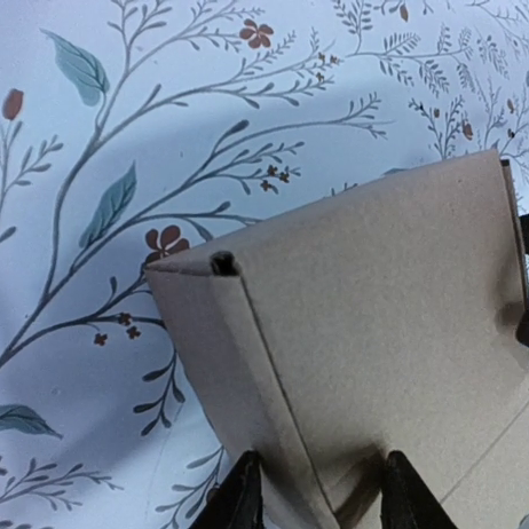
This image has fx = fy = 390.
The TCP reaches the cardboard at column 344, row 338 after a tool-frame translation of 4 mm to the right, 40 mm up and 5 mm forward.
